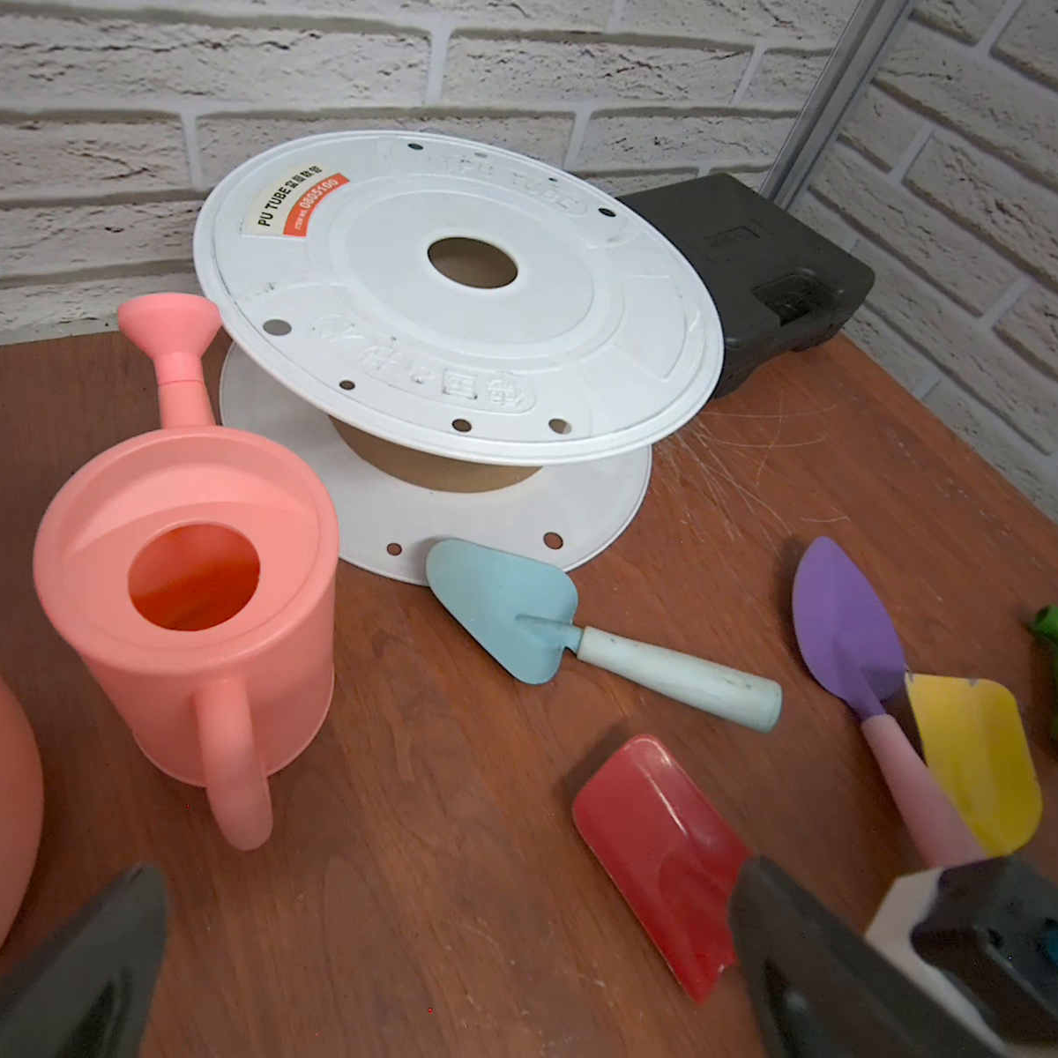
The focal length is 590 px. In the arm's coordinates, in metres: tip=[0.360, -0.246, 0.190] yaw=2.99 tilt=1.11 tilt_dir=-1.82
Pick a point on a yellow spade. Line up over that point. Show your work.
Yellow spade: pixel (966, 711)
Going straight down, the gripper lands at: (363, 960)
Gap right in the image ≈ 0.326 m
Gap up in the image ≈ 0.111 m
Image right, in the arm's axes = (cos(yaw), sin(yaw)) = (cos(2.99), sin(2.99)) = (-0.989, 0.151)
Image up, in the arm's axes = (-sin(yaw), cos(yaw)) = (-0.151, -0.989)
Move = gap right * image right + gap up * image up = 0.326 * (-0.989, 0.151) + 0.111 * (-0.151, -0.989) = (-0.339, -0.061) m
New position = tip + move = (0.360, -0.246) + (-0.339, -0.061) = (0.021, -0.307) m
Length of the move = sqrt((-0.339)^2 + (-0.061)^2) = 0.344 m
Lined up to begin with (within 0.02 m)? 0.344 >= 0.02, so no
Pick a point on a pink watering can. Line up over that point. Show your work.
Pink watering can: pixel (190, 534)
Going straight down, the gripper lands at: (363, 960)
Gap right in the image ≈ -0.076 m
Gap up in the image ≈ 0.106 m
Image right, in the arm's axes = (cos(yaw), sin(yaw)) = (cos(2.99), sin(2.99)) = (-0.989, 0.151)
Image up, in the arm's axes = (-sin(yaw), cos(yaw)) = (-0.151, -0.989)
Move = gap right * image right + gap up * image up = -0.076 * (-0.989, 0.151) + 0.106 * (-0.151, -0.989) = (0.059, -0.116) m
New position = tip + move = (0.360, -0.246) + (0.059, -0.116) = (0.419, -0.362) m
Length of the move = sqrt(0.059^2 + (-0.116)^2) = 0.130 m
Lined up to begin with (within 0.02 m)? 0.130 >= 0.02, so no
